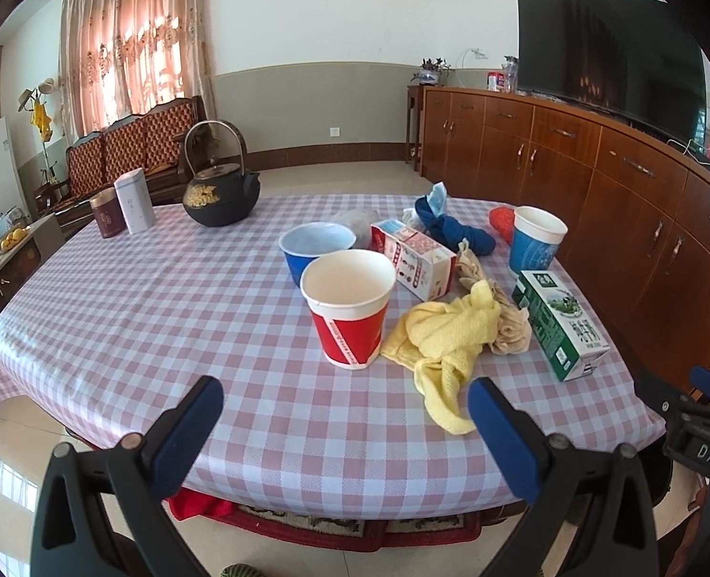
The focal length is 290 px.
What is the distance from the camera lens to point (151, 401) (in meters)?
0.200

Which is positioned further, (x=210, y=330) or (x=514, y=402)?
(x=210, y=330)

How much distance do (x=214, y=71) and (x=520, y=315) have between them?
2816mm

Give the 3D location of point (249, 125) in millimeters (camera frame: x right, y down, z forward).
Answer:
(-921, -1461, 2172)

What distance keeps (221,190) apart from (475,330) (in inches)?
16.89

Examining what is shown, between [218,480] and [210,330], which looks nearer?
[218,480]

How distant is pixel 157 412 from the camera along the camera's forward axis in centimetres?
19.2

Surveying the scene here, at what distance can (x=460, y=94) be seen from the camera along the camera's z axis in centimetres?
142.2

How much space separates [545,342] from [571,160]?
104.1 centimetres

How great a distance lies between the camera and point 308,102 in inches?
84.97

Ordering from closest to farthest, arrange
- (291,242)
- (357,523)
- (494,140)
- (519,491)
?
(519,491), (291,242), (357,523), (494,140)

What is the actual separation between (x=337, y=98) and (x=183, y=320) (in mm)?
2562

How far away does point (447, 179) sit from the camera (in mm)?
1851

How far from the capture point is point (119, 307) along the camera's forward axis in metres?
0.302

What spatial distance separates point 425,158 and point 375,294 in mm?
2224

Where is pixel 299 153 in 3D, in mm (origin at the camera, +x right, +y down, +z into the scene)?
(-498, -1240, 2426)

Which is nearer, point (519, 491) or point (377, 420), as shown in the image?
point (519, 491)

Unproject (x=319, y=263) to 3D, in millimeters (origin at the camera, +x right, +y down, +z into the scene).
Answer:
(-28, -19, 227)

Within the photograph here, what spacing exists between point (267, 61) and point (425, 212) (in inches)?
99.31

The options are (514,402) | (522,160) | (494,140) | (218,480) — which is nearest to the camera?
(218,480)

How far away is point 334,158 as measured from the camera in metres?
2.530

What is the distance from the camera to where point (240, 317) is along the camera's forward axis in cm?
29.4

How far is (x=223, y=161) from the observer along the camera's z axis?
231.1cm
